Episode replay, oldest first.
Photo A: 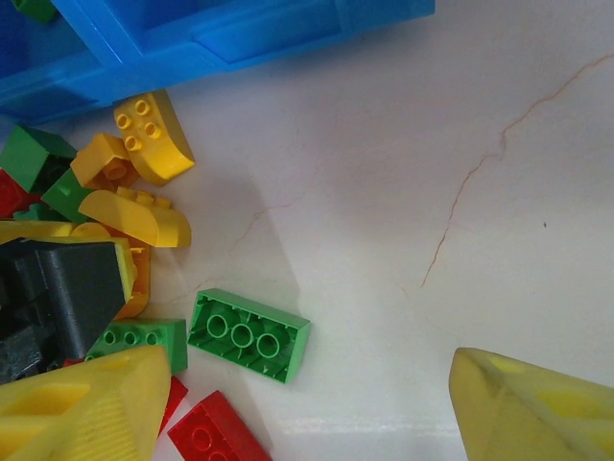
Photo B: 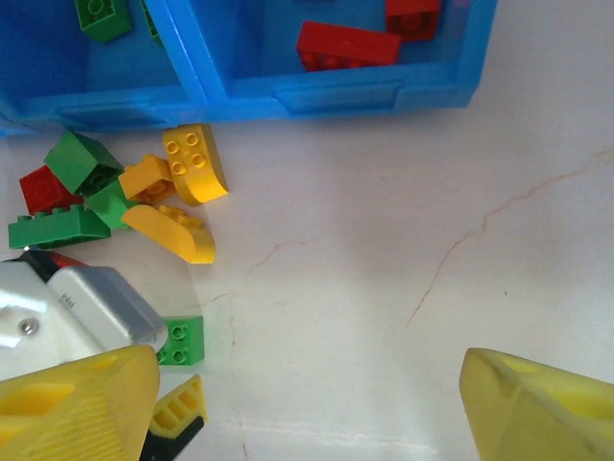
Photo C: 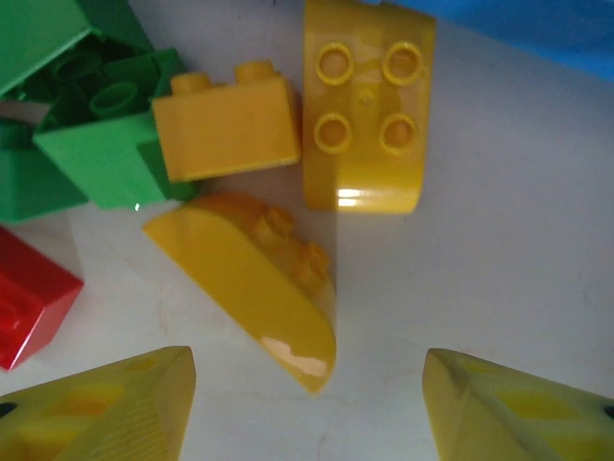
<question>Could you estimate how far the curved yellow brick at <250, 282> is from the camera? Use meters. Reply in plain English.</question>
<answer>From the lens, the curved yellow brick at <250, 282> is about 0.094 m away.</answer>
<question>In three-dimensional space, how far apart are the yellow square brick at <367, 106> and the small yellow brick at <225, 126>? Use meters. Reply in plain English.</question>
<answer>Straight-line distance, the yellow square brick at <367, 106> to the small yellow brick at <225, 126>: 0.035 m.</answer>
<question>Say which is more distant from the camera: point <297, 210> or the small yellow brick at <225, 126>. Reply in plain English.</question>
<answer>Of the pair point <297, 210> and the small yellow brick at <225, 126>, the one farther out is point <297, 210>.</answer>
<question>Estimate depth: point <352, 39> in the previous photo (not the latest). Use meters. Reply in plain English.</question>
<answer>The z-distance from the camera to point <352, 39> in the previous photo (not the latest) is 0.233 m.</answer>
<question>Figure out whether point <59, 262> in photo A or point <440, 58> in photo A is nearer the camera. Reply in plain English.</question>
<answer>Of point <440, 58> in photo A and point <59, 262> in photo A, the one in front from the camera's view is point <59, 262> in photo A.</answer>
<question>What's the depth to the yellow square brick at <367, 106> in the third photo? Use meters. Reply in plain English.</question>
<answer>The yellow square brick at <367, 106> in the third photo lies at roughly 0.092 m from the camera.</answer>
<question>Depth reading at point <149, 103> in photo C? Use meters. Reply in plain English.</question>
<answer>Relative to the camera, point <149, 103> in photo C sits at a depth of 0.100 m.</answer>
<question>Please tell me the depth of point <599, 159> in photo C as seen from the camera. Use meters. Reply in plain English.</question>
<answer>The z-distance from the camera to point <599, 159> in photo C is 0.110 m.</answer>
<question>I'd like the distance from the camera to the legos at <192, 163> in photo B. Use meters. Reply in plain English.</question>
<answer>Relative to the camera, the legos at <192, 163> in photo B sits at a depth of 0.263 m.</answer>
